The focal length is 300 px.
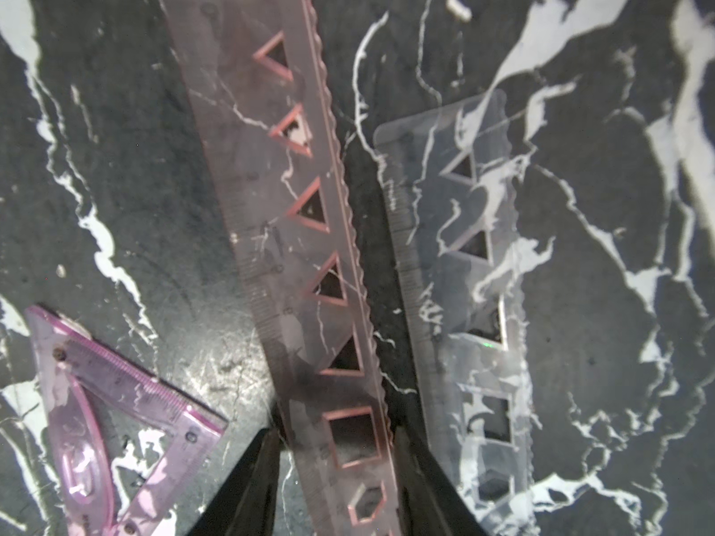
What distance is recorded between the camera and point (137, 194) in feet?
0.252

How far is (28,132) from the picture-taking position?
0.237 ft

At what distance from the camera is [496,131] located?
0.075 metres

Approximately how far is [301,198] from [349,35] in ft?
0.119

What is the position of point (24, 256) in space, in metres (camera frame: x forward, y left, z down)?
(0.080, 0.096, -0.003)

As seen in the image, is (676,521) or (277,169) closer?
(277,169)

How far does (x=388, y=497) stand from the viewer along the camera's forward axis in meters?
0.101

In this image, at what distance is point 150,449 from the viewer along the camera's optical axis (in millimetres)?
97

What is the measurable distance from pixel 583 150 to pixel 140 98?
0.109m

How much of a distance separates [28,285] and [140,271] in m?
0.036

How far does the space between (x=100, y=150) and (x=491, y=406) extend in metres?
0.129

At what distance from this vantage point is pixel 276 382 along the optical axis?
91 millimetres

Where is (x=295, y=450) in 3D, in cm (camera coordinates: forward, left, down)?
(9.6, 2.1, 5.6)

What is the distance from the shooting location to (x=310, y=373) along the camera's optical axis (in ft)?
0.295

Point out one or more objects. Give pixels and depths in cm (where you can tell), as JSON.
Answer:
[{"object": "clear stencil ruler", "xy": [473, 297]}, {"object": "long pink transparent stencil ruler", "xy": [292, 223]}, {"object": "purple triangular set square", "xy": [121, 417], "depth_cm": 9.3}]

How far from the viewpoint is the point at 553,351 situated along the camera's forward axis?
3.53 inches
